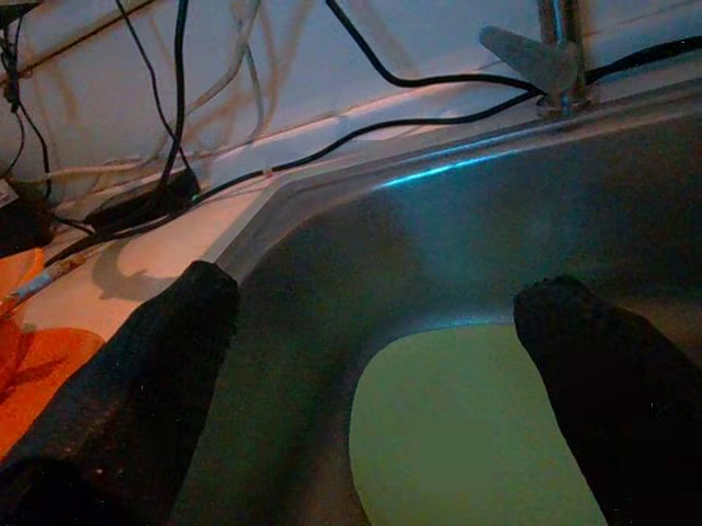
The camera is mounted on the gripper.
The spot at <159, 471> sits 6 centimetres from the camera.
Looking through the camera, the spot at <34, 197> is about 62 centimetres away.
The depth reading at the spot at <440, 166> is 35 centimetres.
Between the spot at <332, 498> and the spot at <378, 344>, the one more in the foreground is the spot at <332, 498>.
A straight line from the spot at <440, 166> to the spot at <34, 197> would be 59 centimetres long.
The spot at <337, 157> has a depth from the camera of 45 centimetres.
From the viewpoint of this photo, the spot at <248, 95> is 46 centimetres away.
